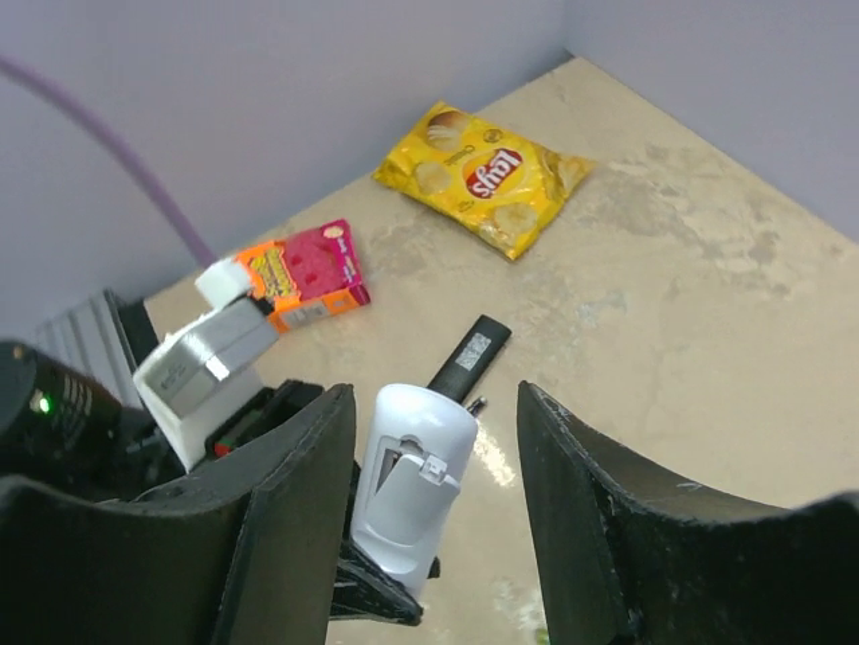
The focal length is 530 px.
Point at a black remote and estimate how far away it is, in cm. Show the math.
Pixel: (461, 372)
Endpoints: (456, 349), (485, 370)
Apparent size = sqrt((485 - 456)^2 + (370 - 349)^2) = 36 px
Real size ≈ 3.6 cm
Distance = focal length * real size / apparent size = 530 * 3.6 / 36 = 53.0 cm
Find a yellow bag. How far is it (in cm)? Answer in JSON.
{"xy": [493, 180], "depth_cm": 64.6}
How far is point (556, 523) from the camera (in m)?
0.098
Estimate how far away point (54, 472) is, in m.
0.236
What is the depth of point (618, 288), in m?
0.576
